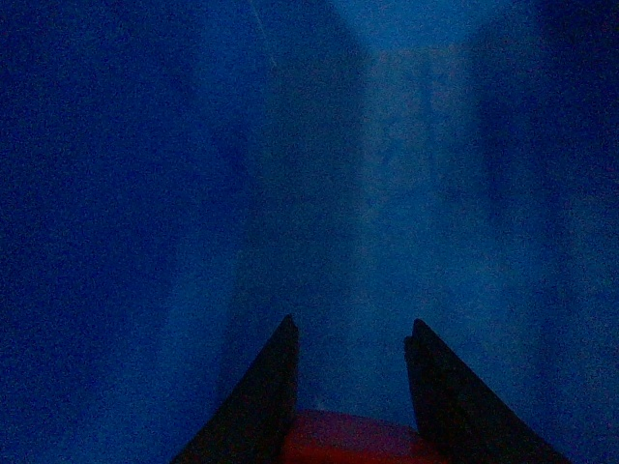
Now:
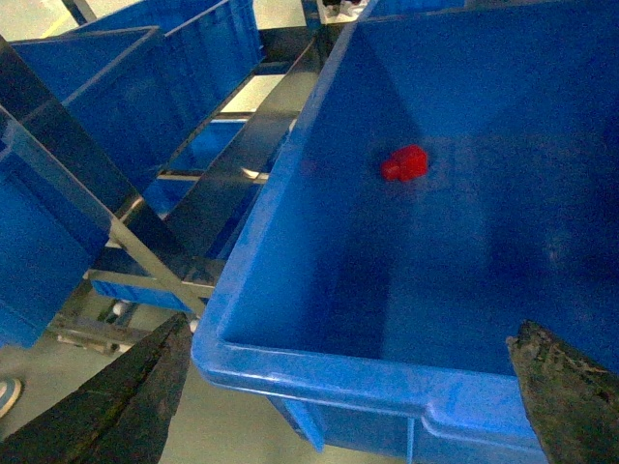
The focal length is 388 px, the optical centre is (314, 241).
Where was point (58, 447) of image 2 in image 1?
on the gripper
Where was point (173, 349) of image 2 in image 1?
on the gripper
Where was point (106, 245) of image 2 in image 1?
out of view
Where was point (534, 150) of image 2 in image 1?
[586, 53]
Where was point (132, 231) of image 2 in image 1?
out of view
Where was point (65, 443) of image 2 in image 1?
on the gripper
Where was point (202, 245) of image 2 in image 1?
out of view
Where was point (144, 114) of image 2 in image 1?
out of view
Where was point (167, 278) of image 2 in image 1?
out of view
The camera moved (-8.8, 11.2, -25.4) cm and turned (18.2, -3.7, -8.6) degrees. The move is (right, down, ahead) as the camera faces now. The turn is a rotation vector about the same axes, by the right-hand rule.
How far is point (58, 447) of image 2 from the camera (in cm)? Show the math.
In image 1: it moves with the camera, so can't triangulate
Depth ≈ 5.9 cm
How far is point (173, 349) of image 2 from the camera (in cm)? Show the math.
In image 1: it moves with the camera, so can't triangulate
Depth ≈ 8.6 cm
